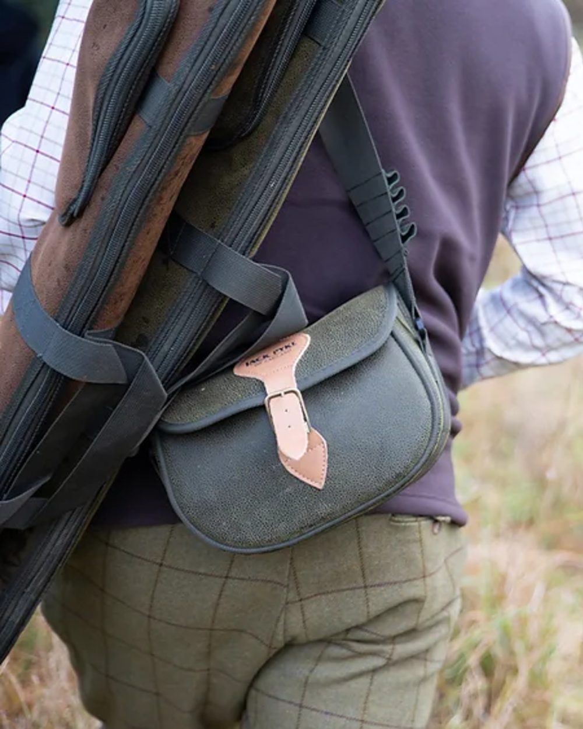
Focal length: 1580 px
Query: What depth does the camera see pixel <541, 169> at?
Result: 166.7 cm from the camera.
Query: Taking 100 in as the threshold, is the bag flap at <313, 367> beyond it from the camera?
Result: No
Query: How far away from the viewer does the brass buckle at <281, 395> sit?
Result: 147.5 cm, roughly.
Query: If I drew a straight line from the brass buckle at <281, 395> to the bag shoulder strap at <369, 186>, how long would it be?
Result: Around 21.8 cm, point to point.
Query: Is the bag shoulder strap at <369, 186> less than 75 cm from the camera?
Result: No
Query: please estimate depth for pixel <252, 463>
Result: 149.8 cm or so.
